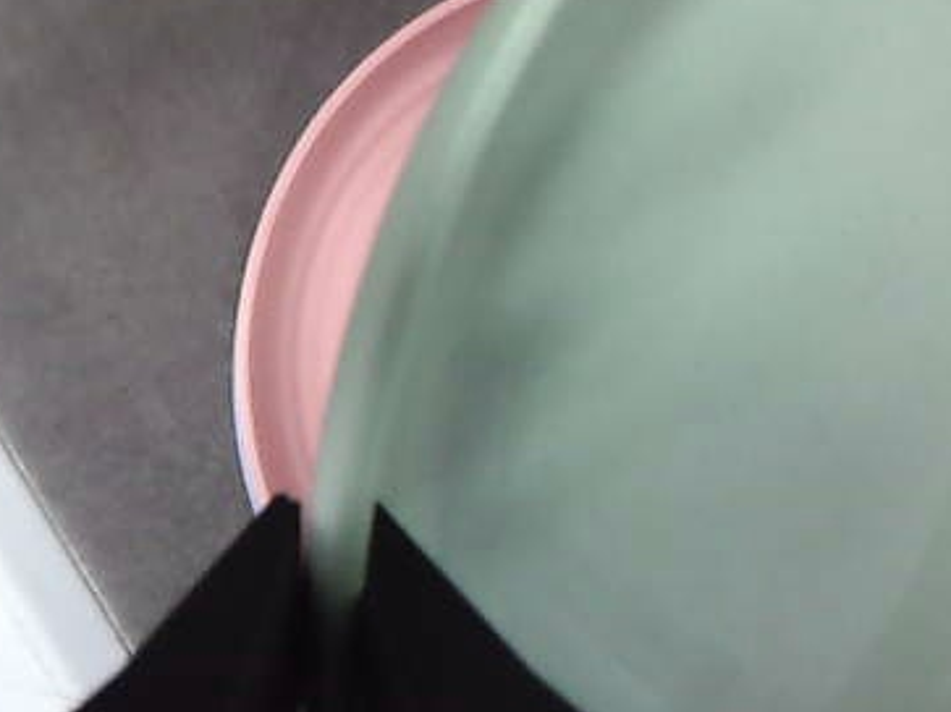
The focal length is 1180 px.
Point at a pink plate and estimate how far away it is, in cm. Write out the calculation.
Location: (328, 202)
Edges: (242, 469), (409, 23)
Size in pixels = √((409 − 242)² + (469 − 23)²) = 476 px
Physical size ≈ 11.3 cm
Distance = focal length × physical size / size in pixels = 1180 × 11.3 / 476 = 28.0 cm
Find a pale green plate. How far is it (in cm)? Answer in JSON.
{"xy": [734, 373], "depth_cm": 14.1}
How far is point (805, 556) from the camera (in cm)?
15.9
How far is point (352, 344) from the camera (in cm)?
10.0
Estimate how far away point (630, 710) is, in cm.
15.0
